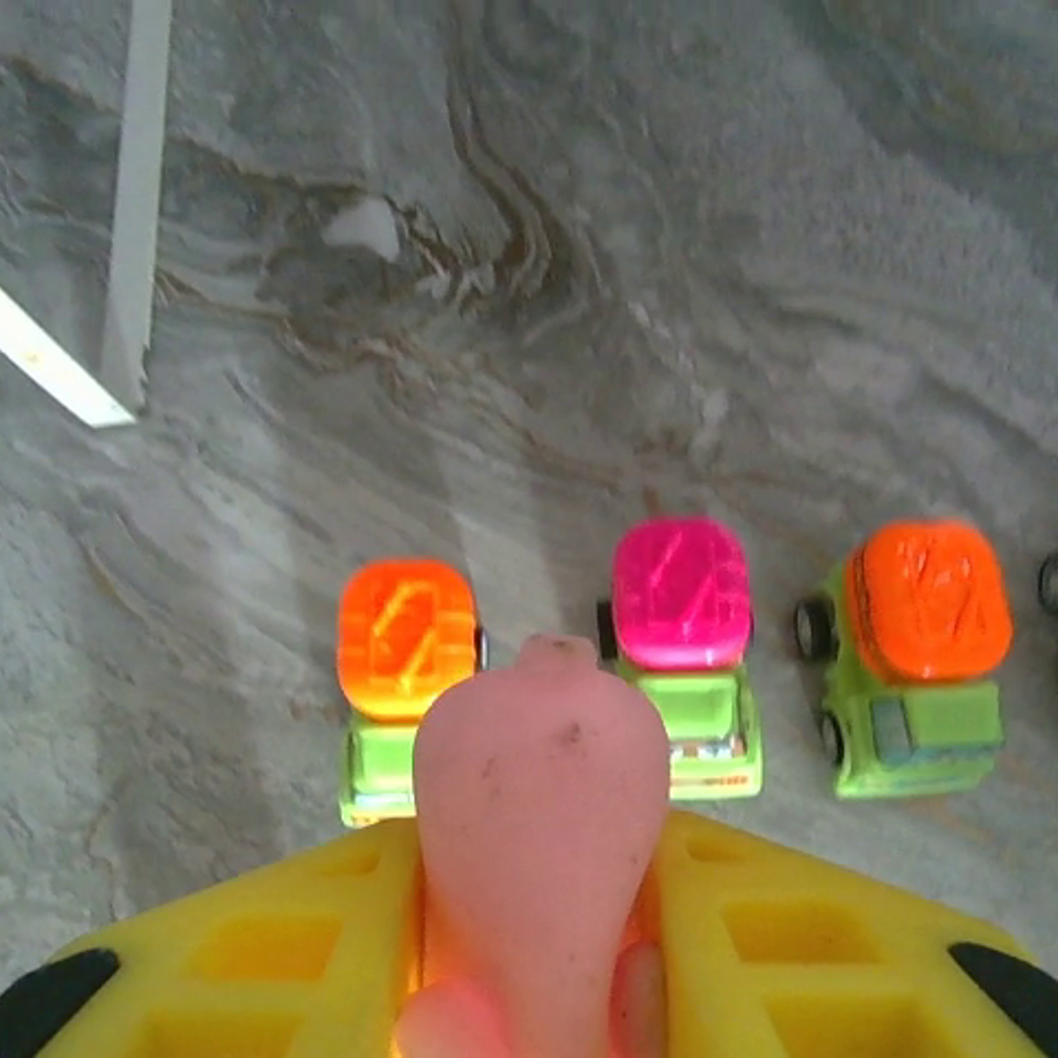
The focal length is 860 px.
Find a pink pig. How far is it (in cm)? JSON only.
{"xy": [543, 754], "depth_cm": 7.7}
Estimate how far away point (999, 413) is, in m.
0.201
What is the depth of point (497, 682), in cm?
8.3
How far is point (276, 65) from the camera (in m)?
0.252
